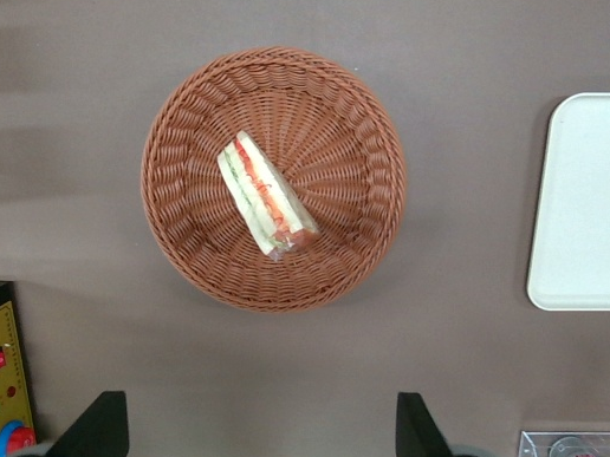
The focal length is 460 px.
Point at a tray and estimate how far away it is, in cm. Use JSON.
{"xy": [604, 200], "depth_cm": 55.4}
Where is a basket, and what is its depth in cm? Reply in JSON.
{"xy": [185, 235], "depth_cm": 55.0}
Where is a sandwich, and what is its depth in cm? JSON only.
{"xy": [263, 195], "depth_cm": 46.8}
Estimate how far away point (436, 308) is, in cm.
59.9
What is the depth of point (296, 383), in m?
0.635
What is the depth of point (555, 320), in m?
0.600
